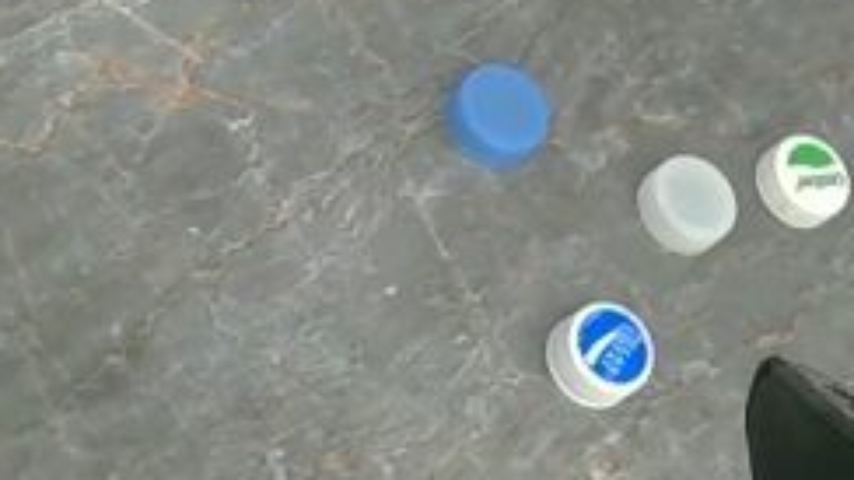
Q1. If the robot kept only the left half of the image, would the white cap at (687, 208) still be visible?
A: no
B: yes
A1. A

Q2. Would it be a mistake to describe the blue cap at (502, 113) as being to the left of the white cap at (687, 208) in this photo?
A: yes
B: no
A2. B

